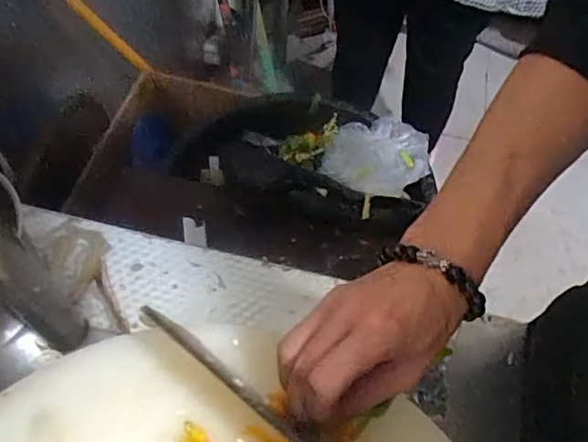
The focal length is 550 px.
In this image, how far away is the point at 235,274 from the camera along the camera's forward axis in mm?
552

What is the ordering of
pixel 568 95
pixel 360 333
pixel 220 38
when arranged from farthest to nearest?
pixel 220 38
pixel 568 95
pixel 360 333

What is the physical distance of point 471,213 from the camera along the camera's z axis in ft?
1.178

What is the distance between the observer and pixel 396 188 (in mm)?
831

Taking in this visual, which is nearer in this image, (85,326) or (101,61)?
(85,326)

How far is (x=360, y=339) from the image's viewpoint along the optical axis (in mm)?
316

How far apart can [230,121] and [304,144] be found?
0.144 meters

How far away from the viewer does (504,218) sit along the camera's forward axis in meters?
0.356

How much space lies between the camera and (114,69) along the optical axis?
1046 mm

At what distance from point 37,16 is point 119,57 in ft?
0.540

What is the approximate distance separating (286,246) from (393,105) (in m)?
1.019

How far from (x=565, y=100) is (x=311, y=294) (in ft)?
0.946

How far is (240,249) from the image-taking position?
78.5 centimetres

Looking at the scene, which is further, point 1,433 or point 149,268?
point 149,268

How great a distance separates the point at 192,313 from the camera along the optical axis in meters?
0.529

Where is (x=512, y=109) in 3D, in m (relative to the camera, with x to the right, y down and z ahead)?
(0.149, -0.076, 0.373)

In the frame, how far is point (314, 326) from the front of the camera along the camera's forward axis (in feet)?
1.117

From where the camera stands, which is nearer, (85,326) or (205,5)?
(85,326)

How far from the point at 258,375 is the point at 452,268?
152mm

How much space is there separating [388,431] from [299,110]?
68.7 cm

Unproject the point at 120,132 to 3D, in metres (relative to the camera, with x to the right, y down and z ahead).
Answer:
(-0.315, -0.160, 0.993)

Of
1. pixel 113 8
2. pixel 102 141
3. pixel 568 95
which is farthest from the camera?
pixel 113 8

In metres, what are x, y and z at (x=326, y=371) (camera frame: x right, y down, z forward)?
(0.019, 0.086, 0.313)
